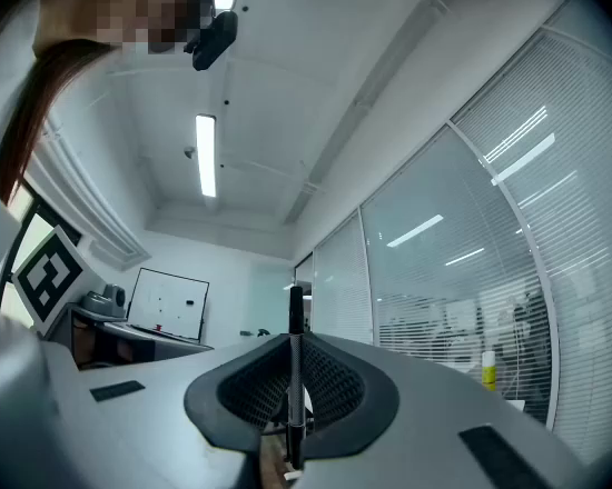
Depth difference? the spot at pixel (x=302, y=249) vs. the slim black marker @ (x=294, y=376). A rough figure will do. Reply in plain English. The spot at pixel (x=302, y=249) sits 286 cm further back.
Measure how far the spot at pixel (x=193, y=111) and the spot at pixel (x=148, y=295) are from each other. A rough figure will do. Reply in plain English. It's about 265 cm.
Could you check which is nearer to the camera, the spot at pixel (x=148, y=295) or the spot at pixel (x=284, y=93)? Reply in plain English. Going with the spot at pixel (x=284, y=93).
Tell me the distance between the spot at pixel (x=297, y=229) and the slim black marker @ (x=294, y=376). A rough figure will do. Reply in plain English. Looks like 338 cm.
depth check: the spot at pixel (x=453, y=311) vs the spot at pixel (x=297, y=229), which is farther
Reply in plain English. The more distant is the spot at pixel (x=297, y=229).
